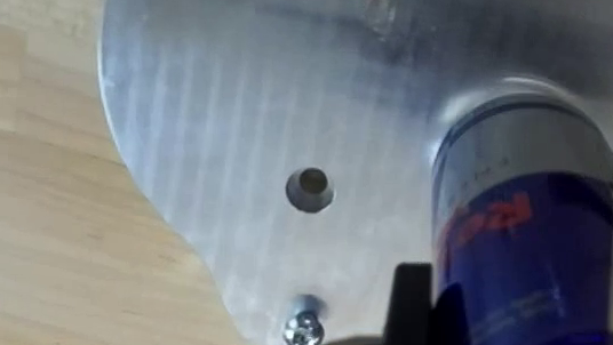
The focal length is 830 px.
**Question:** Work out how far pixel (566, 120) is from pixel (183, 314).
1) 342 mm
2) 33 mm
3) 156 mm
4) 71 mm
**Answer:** 3) 156 mm

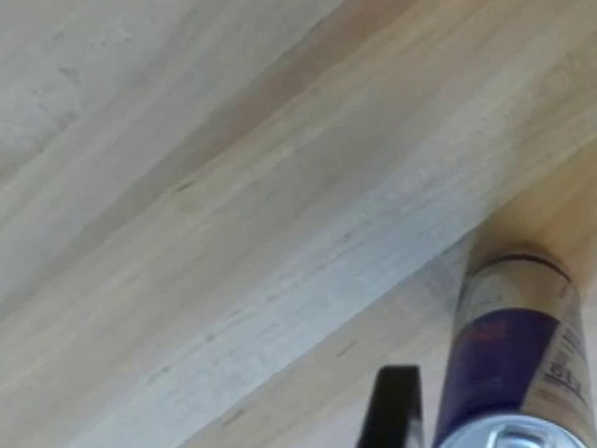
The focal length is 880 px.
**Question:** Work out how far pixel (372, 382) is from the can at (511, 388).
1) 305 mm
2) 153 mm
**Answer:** 2) 153 mm

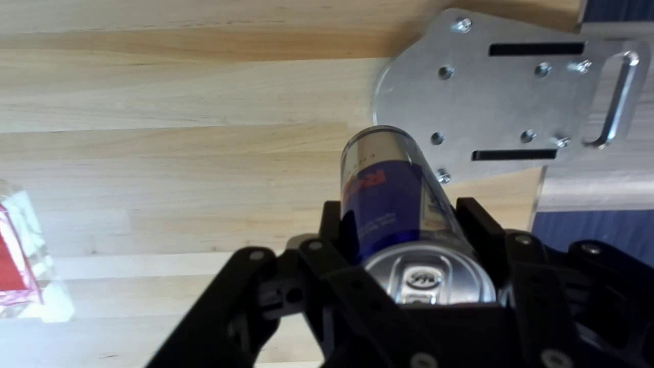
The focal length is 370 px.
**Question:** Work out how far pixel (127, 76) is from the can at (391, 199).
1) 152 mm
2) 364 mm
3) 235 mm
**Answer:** 2) 364 mm

